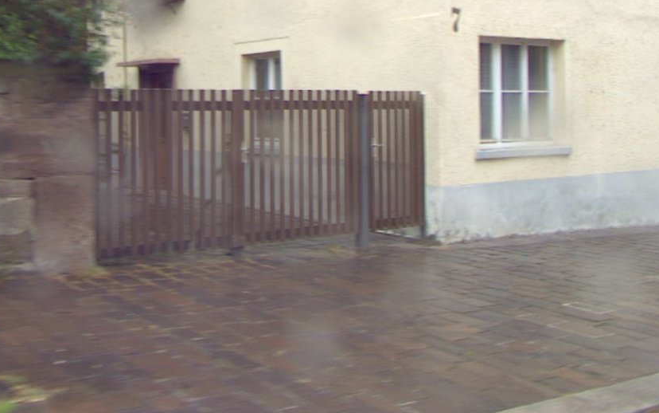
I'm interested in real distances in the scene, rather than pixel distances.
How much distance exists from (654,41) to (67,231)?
10.0 metres

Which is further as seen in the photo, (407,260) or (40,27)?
(407,260)

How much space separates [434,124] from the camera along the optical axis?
32.9 feet

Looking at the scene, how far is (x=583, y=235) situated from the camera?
39.0 feet

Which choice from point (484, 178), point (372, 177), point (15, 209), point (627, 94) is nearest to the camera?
point (15, 209)

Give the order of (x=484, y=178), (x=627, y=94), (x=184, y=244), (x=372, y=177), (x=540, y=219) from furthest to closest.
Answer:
1. (x=627, y=94)
2. (x=540, y=219)
3. (x=484, y=178)
4. (x=372, y=177)
5. (x=184, y=244)

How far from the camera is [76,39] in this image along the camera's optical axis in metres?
6.53

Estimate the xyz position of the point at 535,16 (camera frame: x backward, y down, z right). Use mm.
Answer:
(-11111, -2463, 2700)

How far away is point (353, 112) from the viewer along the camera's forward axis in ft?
30.8

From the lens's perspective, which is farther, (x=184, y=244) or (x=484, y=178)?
(x=484, y=178)

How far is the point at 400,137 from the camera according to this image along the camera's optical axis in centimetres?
1029

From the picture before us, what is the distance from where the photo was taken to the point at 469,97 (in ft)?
34.1

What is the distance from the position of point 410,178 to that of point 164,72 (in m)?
6.20

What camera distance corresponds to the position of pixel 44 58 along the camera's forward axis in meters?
6.39

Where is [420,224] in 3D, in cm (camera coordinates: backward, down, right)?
(-1020, 19, 107)

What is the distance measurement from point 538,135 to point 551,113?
1.25 feet

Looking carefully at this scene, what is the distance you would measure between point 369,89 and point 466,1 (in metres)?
1.60

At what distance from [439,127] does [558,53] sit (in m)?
2.63

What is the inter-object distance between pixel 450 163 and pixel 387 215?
1079 millimetres

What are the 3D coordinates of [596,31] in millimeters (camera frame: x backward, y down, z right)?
(-12132, -2445, 3766)

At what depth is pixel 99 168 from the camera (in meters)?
7.18

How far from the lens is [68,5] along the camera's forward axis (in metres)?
6.57

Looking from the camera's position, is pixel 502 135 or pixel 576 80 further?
pixel 576 80
